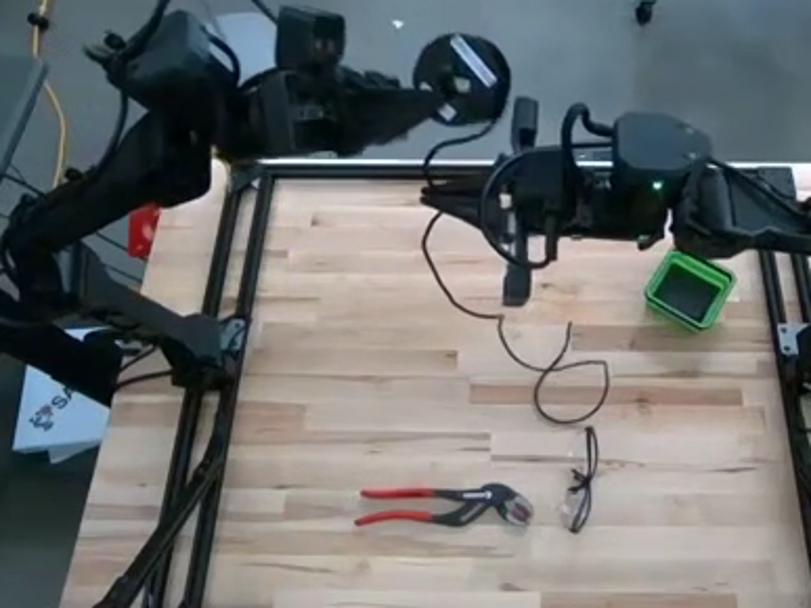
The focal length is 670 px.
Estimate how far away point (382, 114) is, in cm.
50.3
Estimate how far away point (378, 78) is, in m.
0.534
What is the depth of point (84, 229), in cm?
61.2
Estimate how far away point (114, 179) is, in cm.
56.1
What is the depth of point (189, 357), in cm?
89.5
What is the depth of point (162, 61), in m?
0.457
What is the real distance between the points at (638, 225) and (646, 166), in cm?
8.8
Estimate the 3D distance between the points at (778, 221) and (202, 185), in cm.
50.4
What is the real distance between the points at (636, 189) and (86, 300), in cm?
58.1
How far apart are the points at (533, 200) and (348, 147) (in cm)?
14.4
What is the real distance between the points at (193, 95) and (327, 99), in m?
0.096
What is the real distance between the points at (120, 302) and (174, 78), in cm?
40.9
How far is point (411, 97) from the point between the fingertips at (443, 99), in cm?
2.3
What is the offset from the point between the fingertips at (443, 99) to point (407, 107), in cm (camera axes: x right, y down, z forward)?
-2.6, 0.7, -0.2
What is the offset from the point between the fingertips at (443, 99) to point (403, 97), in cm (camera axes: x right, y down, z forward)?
-2.9, -0.1, -0.4
